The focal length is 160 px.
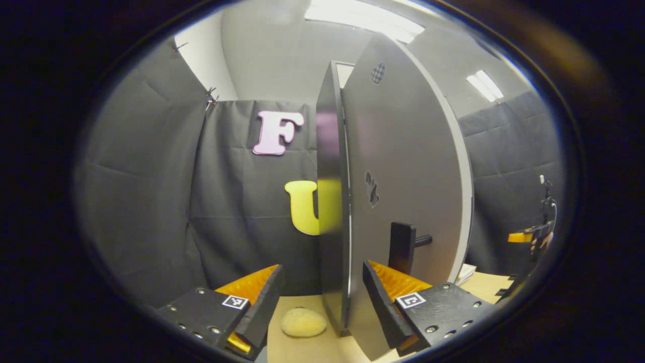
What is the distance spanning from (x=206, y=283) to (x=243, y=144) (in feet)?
2.730

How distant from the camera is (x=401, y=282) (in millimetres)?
89

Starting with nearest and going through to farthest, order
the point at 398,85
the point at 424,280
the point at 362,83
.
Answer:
1. the point at 424,280
2. the point at 398,85
3. the point at 362,83

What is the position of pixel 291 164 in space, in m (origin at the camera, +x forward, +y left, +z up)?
(0.830, 0.162, 0.119)

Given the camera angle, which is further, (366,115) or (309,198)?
(309,198)

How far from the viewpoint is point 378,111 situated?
0.711ft

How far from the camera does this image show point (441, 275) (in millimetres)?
95

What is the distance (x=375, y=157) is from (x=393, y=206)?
0.094 meters

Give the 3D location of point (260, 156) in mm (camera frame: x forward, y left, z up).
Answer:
(782, 320, 168)

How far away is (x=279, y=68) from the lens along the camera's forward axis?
149.1cm

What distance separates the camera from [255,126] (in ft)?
2.662

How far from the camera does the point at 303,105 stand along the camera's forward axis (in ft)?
3.134

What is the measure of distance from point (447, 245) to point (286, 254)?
2.399 ft

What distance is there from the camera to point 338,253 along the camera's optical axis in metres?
0.341

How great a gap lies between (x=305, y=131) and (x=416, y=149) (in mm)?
844

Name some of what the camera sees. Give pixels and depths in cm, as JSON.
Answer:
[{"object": "black handle", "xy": [401, 247], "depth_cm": 11.7}]

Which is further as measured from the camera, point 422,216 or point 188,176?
point 188,176

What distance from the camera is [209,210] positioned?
23.91 inches
